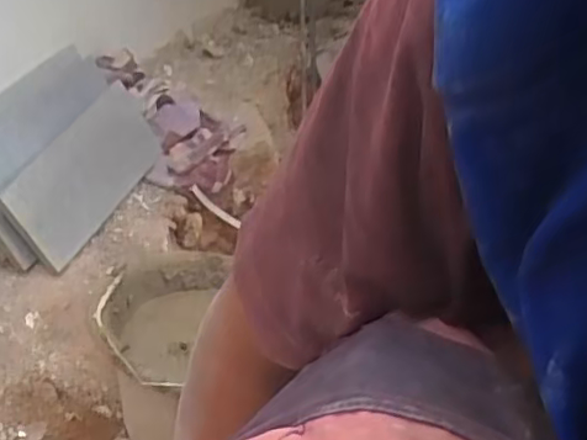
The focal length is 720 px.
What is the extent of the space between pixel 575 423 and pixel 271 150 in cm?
99.1

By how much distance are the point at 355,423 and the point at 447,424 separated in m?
0.030

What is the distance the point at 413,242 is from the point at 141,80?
86.6 cm

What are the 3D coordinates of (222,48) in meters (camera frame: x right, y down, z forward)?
(-0.136, -0.309, 1.401)

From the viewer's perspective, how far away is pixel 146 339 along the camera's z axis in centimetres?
72.1

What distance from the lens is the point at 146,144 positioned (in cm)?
105.2

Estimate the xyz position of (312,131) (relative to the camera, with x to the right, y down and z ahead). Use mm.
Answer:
(7, -35, 313)

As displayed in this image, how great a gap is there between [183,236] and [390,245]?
800mm

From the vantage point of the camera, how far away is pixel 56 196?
0.881 m

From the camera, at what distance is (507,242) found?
8.73 inches

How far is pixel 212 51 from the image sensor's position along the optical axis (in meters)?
1.382

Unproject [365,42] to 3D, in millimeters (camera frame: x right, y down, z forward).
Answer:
(24, -62, 281)

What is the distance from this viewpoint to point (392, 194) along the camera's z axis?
286mm

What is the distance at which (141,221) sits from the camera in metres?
0.973

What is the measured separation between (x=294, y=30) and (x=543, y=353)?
138.1 cm

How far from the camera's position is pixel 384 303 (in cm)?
32.2

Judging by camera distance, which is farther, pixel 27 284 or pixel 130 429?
pixel 27 284

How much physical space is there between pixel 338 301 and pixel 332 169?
0.207 ft

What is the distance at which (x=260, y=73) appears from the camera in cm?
140.7
